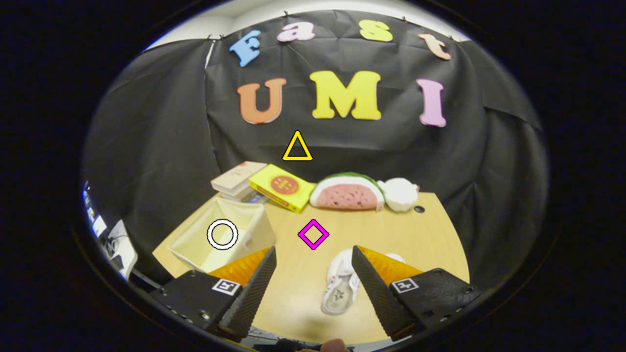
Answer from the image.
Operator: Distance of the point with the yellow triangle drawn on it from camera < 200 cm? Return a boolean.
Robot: True
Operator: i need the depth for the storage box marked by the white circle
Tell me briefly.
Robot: Roughly 45.3 cm.
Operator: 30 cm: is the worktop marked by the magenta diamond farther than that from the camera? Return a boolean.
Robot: True
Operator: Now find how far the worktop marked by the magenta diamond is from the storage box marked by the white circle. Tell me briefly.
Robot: roughly 32.7 cm
